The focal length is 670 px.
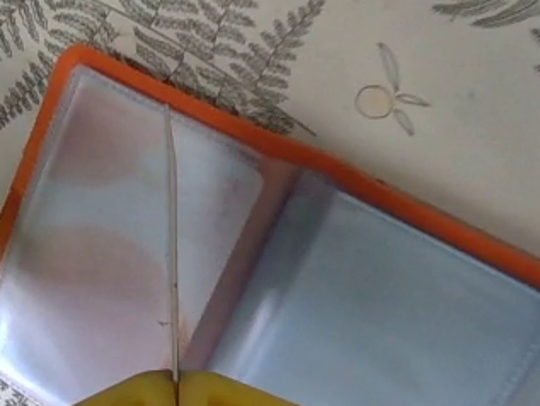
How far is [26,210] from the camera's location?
186 mm

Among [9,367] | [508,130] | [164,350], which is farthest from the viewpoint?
[9,367]

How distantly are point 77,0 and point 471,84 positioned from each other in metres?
0.105

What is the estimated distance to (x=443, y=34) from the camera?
15.7 centimetres

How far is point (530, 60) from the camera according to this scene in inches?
6.04

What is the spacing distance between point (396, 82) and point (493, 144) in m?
0.026

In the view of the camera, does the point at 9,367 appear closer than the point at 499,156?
No

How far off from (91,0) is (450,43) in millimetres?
94

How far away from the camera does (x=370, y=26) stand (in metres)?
0.160

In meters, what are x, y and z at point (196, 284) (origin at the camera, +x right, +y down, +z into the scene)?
(-0.019, 0.021, 0.173)

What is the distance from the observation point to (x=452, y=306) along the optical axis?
159 mm

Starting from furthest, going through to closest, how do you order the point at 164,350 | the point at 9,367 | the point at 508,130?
the point at 9,367 → the point at 164,350 → the point at 508,130

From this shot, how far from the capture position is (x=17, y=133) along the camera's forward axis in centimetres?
19.1

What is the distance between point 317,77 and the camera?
0.166 metres

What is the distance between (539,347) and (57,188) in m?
0.125

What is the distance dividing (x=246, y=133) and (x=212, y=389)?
0.091 metres

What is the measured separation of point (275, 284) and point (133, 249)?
3.9cm

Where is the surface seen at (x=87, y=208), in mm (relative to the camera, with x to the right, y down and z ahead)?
(-50, 2, 178)

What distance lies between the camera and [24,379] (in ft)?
0.651

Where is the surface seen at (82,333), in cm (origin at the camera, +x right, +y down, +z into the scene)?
(-5.4, 3.7, 18.8)

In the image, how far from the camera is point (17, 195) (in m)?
0.187

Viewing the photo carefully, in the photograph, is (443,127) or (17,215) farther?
(17,215)

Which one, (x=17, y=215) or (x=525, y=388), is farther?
(x=17, y=215)
